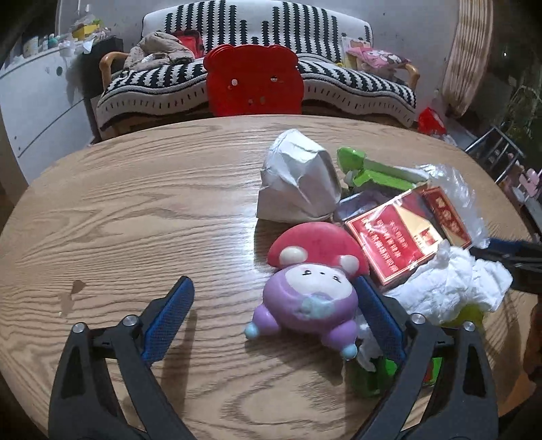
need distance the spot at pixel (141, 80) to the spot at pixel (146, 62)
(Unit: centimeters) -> 22.9 centimetres
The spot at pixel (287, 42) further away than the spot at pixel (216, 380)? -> yep
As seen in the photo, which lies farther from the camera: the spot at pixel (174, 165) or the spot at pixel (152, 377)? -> the spot at pixel (174, 165)
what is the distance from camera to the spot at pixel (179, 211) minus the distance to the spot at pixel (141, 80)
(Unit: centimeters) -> -42.6 centimetres
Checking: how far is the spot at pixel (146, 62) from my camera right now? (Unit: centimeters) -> 67.6 centimetres
